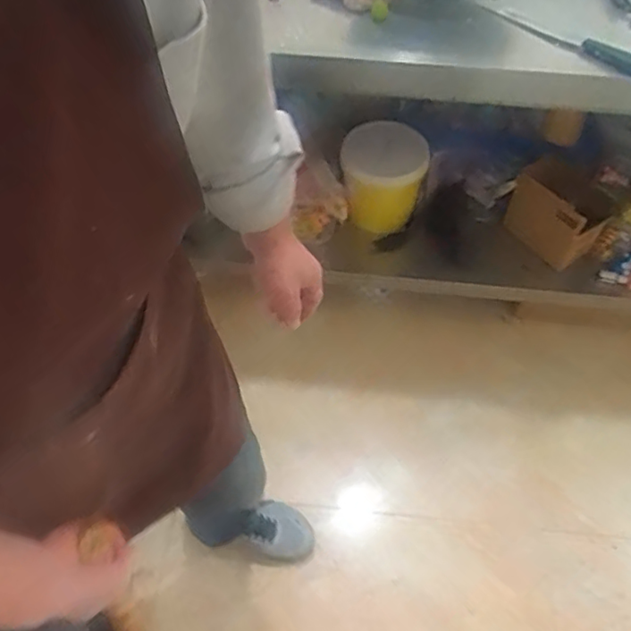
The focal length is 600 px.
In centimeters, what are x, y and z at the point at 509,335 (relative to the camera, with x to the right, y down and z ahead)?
(50.3, 5.2, 154.9)

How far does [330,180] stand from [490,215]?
415mm

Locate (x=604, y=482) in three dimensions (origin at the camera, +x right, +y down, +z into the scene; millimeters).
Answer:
(649, 374, 1342)

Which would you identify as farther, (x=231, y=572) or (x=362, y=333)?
(x=362, y=333)

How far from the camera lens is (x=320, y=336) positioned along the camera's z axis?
153.2 centimetres

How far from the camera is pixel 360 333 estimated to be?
1549 millimetres

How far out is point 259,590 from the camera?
47.60 inches

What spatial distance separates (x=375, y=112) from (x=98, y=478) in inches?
46.97

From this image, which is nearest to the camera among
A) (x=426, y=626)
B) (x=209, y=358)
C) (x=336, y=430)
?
(x=209, y=358)

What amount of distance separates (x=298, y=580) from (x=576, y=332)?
0.906m

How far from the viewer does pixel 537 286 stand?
1.403 metres

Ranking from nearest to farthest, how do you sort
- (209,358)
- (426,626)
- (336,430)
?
(209,358) → (426,626) → (336,430)

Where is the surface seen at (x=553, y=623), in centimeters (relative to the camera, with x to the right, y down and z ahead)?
(46.9, 60.7, 117.9)

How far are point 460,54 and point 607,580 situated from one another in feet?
3.450

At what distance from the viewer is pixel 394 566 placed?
1.253 metres

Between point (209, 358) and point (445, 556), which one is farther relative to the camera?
point (445, 556)

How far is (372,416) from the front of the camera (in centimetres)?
143.8

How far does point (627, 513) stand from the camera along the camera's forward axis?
1.291 meters

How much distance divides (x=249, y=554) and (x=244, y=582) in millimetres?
54

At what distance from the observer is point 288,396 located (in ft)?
4.751

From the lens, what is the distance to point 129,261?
30.8 cm

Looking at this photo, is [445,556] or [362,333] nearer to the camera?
[445,556]

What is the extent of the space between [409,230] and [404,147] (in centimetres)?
20.8
